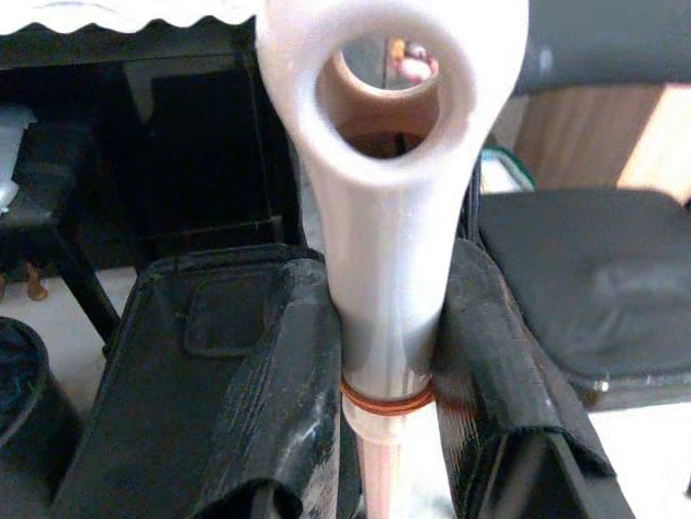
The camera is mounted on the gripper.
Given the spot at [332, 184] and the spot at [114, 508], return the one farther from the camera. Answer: spot at [114, 508]
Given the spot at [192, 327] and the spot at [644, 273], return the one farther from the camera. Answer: spot at [192, 327]
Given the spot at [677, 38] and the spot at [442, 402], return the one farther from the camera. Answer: spot at [677, 38]
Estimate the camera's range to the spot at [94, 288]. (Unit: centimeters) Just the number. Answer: 71.9
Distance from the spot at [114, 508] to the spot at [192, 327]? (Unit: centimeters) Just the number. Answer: 27.1
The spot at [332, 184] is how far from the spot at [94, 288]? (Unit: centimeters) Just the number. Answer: 77.1
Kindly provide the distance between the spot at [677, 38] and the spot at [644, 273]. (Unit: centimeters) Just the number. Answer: 30.5
